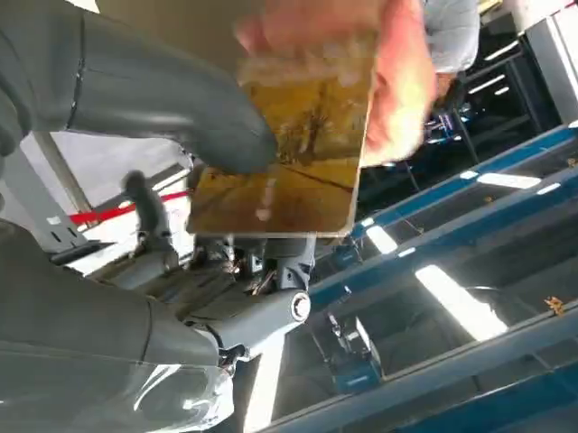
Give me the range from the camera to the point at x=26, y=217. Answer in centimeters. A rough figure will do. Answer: Approx. 127 centimeters.
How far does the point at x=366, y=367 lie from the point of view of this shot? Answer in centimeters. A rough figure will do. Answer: Approx. 215 centimeters.
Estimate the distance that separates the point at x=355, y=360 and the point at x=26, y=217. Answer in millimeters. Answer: Approx. 1725 millimeters.
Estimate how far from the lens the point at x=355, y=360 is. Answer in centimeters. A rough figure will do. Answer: Approx. 216 centimeters.
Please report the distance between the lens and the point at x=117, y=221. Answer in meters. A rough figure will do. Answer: Approx. 1.87 meters.
